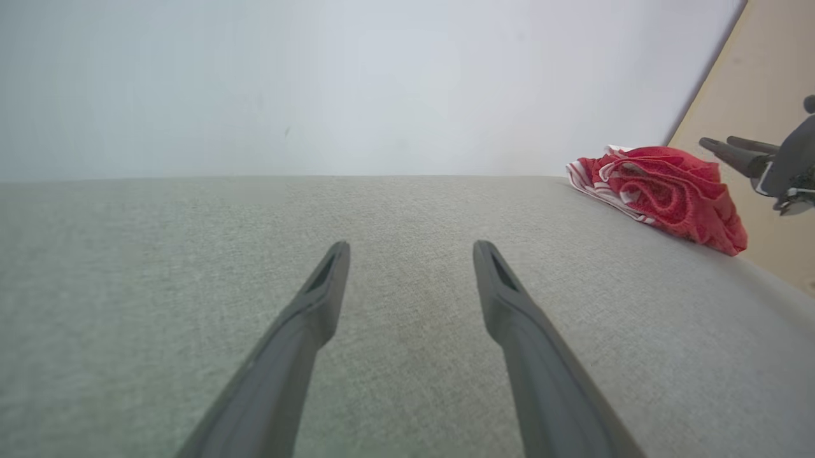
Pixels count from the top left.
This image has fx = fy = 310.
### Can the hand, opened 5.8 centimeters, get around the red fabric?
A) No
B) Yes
A

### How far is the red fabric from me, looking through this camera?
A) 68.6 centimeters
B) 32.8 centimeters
B

